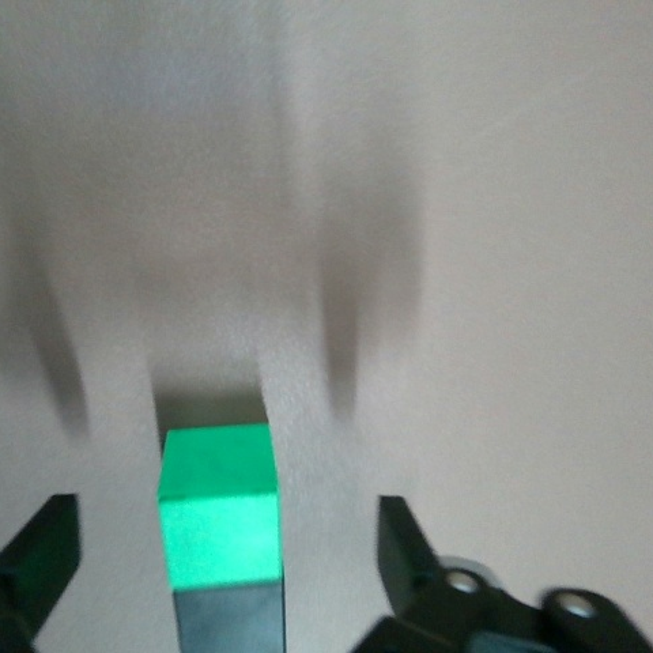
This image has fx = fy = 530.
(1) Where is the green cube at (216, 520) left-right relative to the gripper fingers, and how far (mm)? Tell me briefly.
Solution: From here, 2 mm to the left.
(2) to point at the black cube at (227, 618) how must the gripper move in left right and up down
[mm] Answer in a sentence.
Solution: Go 0 mm to the left and 25 mm down.
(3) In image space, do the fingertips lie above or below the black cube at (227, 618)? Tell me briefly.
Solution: The fingertips appear above the black cube at (227, 618) in the image.
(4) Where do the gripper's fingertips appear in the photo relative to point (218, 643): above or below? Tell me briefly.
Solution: The gripper's fingertips appear above point (218, 643) in the photo.
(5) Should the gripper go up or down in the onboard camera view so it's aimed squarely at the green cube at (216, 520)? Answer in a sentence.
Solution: The answer is up.
